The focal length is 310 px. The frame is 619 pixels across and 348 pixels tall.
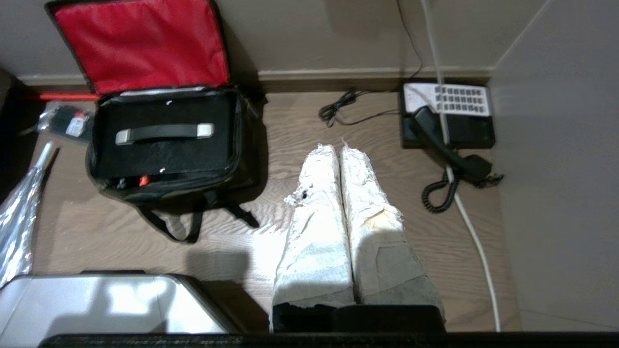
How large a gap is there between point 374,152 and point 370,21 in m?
0.30

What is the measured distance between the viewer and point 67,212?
755mm

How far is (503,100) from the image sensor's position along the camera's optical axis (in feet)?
2.30

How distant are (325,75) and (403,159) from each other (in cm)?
27.9

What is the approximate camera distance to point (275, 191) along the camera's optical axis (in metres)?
0.75

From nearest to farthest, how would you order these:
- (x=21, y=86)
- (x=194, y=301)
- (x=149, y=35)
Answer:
(x=194, y=301) → (x=149, y=35) → (x=21, y=86)

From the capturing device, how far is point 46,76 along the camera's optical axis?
0.79m

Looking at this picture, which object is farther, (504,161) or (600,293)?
(504,161)

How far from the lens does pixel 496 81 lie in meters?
0.73

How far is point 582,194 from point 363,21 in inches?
18.86

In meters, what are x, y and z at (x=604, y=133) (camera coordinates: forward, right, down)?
(0.448, 0.426, -0.062)

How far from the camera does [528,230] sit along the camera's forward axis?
621 millimetres

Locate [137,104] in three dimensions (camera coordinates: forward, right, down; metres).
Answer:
(0.666, -0.371, -0.153)

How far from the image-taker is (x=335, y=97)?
81.1 centimetres

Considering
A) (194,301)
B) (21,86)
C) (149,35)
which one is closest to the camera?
(194,301)

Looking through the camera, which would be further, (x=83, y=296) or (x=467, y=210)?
(x=467, y=210)

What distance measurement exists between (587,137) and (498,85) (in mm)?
290

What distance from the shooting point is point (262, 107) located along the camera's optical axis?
81.5cm

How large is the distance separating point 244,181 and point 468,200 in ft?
1.69

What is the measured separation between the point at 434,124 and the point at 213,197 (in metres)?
0.49

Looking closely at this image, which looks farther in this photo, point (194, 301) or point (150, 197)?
point (150, 197)

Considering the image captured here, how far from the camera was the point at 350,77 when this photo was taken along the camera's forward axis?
2.514 feet

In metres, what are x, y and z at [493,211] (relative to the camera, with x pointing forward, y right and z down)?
(0.711, 0.419, 0.082)
